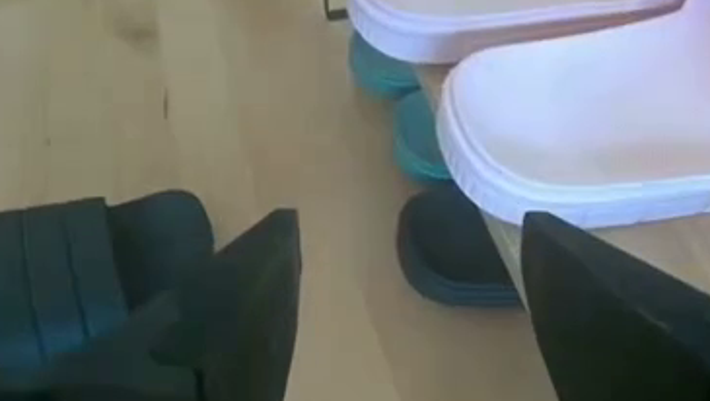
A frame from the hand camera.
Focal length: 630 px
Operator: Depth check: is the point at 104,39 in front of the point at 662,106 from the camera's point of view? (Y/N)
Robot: N.
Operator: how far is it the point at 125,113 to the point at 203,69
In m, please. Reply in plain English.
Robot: They're about 0.073 meters apart.
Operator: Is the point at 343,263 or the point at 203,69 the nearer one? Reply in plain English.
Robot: The point at 343,263 is closest.
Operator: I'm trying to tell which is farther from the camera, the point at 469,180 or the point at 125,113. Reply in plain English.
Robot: Farther: the point at 125,113
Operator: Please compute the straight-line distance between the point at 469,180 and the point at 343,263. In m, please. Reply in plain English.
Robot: roughly 0.190 meters
